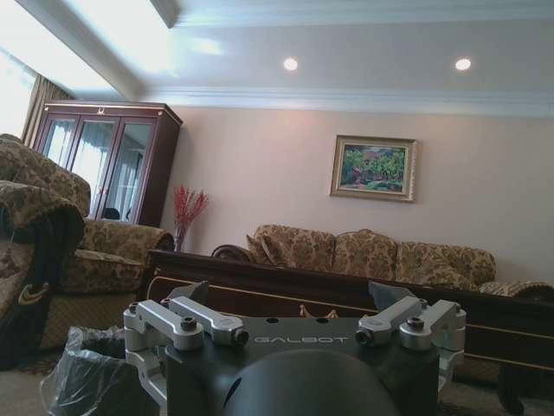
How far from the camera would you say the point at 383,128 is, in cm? 346.3cm
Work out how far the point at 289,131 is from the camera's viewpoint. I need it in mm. 3663mm
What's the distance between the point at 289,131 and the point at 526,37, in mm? 2130mm
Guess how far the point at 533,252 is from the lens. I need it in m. 2.925m
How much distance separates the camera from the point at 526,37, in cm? 257.2cm
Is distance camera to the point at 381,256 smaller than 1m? nope
